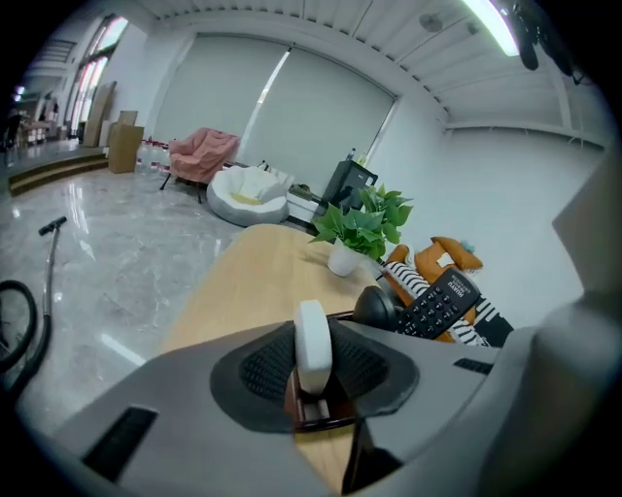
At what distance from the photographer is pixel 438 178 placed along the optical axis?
1715mm

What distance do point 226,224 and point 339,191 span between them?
1209mm

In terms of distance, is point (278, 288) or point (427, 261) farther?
point (427, 261)

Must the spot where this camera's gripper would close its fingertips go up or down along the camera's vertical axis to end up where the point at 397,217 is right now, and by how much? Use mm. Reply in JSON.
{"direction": "up", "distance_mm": 145}

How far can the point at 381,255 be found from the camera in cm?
40.4

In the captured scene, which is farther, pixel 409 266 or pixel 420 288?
pixel 409 266

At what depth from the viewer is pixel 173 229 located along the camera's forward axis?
2.892ft

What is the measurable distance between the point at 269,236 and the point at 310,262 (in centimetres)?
15.6

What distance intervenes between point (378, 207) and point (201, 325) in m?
0.483

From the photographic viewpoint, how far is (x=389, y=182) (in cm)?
198.4

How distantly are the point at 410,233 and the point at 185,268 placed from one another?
8.875 feet

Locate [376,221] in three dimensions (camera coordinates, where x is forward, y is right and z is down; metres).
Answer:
(0.358, 0.172, -0.075)

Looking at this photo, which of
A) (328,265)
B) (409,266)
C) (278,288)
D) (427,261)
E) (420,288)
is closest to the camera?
(278,288)

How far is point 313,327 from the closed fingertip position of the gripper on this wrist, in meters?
0.017

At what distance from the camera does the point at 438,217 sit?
1.654 m

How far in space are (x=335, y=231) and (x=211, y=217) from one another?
4.523 feet

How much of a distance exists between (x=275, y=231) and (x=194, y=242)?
0.799m

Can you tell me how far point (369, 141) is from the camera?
1818 mm

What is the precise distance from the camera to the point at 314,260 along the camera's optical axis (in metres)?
0.450

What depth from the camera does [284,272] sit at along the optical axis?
1.109 ft

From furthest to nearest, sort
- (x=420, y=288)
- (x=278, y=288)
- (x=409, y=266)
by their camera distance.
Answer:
1. (x=409, y=266)
2. (x=420, y=288)
3. (x=278, y=288)

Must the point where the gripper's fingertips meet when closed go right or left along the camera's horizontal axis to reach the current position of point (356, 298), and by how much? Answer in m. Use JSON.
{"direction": "right", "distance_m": 0.116}

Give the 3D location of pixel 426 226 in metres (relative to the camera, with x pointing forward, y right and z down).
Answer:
(1.826, 1.709, -0.354)

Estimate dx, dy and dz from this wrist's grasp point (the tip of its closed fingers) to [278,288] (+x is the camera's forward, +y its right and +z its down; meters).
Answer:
(0.176, -0.071, 0.023)

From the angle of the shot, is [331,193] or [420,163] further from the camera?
[420,163]

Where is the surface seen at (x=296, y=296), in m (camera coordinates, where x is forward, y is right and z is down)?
(0.289, -0.026, 0.093)

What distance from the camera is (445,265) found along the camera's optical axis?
1124 mm
